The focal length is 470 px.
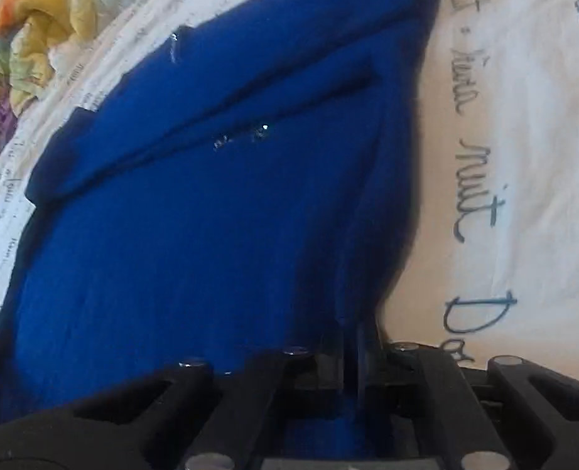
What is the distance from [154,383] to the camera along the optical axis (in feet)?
0.279

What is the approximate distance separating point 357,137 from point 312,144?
0.028 metres

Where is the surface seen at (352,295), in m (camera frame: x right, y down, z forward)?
(0.022, 0.021, 0.161)

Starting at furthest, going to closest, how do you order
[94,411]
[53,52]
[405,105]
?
[53,52] > [405,105] > [94,411]

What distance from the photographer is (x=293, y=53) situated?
27.1 cm

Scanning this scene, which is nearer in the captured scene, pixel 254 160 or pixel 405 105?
pixel 405 105

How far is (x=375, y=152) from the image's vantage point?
198 millimetres

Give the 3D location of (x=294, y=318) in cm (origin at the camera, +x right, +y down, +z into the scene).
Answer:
(0.2, 3.1, 17.1)

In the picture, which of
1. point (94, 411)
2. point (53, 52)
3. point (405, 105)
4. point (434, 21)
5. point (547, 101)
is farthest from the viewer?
point (53, 52)

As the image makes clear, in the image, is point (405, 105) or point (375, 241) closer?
point (375, 241)

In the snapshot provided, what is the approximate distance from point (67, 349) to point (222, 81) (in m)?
0.211

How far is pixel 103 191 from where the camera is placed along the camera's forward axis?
0.369 m

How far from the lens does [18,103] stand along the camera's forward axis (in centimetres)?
97.9

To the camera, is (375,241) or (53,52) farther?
(53,52)

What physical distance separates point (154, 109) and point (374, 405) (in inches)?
13.48

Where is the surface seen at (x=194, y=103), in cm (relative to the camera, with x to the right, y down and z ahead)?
(-7.0, -9.3, 32.5)

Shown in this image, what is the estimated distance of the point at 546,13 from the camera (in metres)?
0.182

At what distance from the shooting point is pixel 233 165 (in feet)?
0.869

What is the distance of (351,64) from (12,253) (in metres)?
0.452

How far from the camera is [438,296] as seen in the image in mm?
152

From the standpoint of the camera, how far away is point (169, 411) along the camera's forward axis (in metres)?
0.073

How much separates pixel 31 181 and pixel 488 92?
419mm

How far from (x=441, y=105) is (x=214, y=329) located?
140 millimetres
